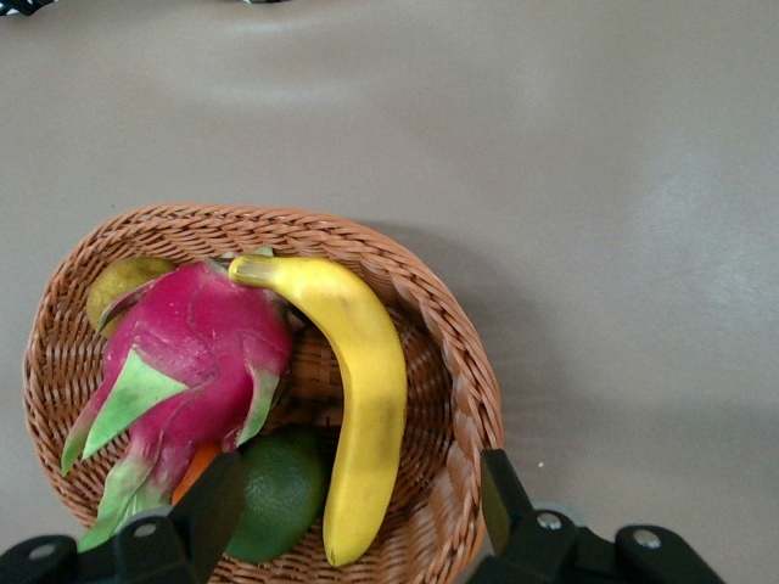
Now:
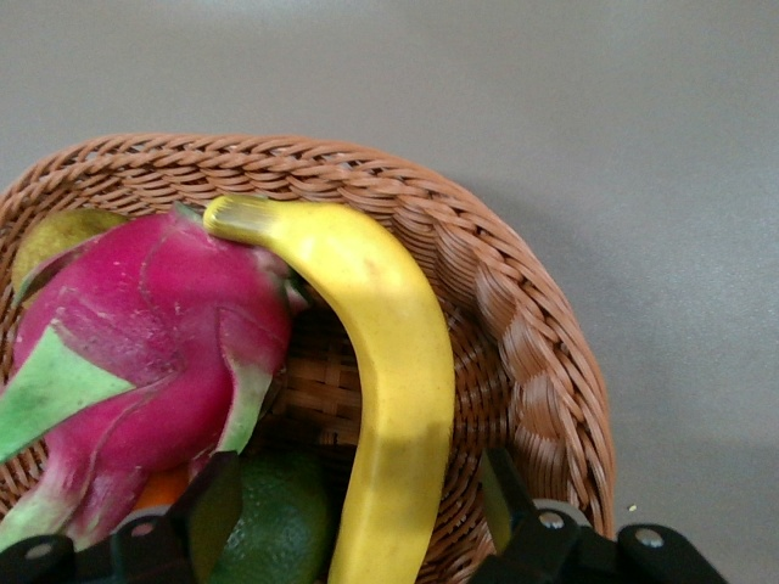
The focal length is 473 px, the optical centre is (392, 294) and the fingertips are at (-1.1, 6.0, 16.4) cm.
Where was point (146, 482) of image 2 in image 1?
[195, 452]
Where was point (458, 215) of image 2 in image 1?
[400, 267]
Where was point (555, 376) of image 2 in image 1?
[464, 375]
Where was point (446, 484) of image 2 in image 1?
[407, 451]
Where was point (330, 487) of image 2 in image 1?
[323, 453]
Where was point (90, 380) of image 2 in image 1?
[161, 384]
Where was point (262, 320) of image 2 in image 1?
[271, 339]
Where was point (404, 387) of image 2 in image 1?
[370, 382]
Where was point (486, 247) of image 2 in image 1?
[418, 289]
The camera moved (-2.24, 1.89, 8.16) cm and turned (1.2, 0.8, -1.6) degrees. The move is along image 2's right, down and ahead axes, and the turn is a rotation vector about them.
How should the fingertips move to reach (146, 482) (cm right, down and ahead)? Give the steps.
Same point in image 1: (195, 452)
Lens distortion: small
With the camera's turn undone = (195, 452) rotated by (-1.2, -0.8, 1.6) degrees = (181, 458)
Disparity in x = 181 - 146 = 35 px
Pixels from centre = 181 - 392 = -211 px
Depth = (focal length * move right - pixels from centre * move ahead) / disparity = (473 * (-2.24) - (-211) * 8.16) / 35 = (-1059.52 - (-1721.76)) / 35 = 662.24 / 35 = 18.9 cm
Right of the camera ~ -10.0 cm
Down from the camera ~ 7.6 cm
Offset = (right, down, depth) - fingertips = (-10.0, 7.6, 18.9) - (-1.1, 6.0, 16.4) = (-8.9, 1.6, 2.5) cm
Would the fingertips close on that exact spot? no
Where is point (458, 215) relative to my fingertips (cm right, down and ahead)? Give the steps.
Same point in image 1: (400, 267)
Lens distortion: small
With the camera's turn undone = (400, 267) rotated by (-1.2, -0.8, 1.6) degrees = (394, 277)
Disparity in x = 394 - 458 = -64 px
Pixels from centre = 394 - 392 = 2 px
Depth = (focal length * move right - pixels from centre * move ahead) / disparity = (473 * (-2.24) - 2 * 8.16) / (-64) = (-1059.52 - 16.32) / (-64) = -1075.84 / (-64) = 16.8 cm
Right of the camera = (x - centre x) * depth / focal length = (458 - 392) * 16.8 / 473 = 2.3 cm
Down from the camera = (y - centre y) * depth / focal length = (215 - 294) * 16.8 / 473 = -2.8 cm
Offset = (right, down, depth) - fingertips = (2.3, -2.8, 16.8) - (-1.1, 6.0, 16.4) = (3.4, -8.8, 0.4) cm
Would the fingertips close on that exact spot? no
